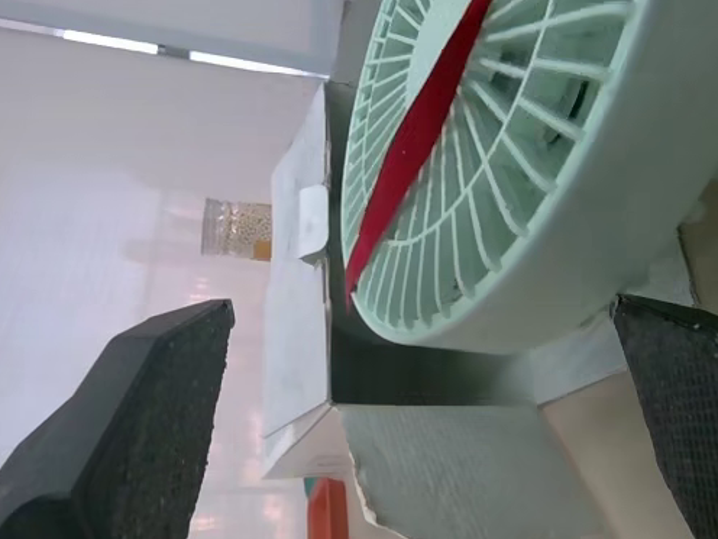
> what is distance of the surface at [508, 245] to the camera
Somewhere near 9.1 cm.
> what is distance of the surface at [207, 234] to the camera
Somewhere near 54.3 cm.
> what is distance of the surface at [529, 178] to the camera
Somewhere near 9.1 cm.
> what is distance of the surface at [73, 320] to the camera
Somewhere near 76.5 cm.
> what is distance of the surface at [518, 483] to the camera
Somewhere near 17.8 cm.
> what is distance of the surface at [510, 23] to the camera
Somewhere near 11.0 cm.
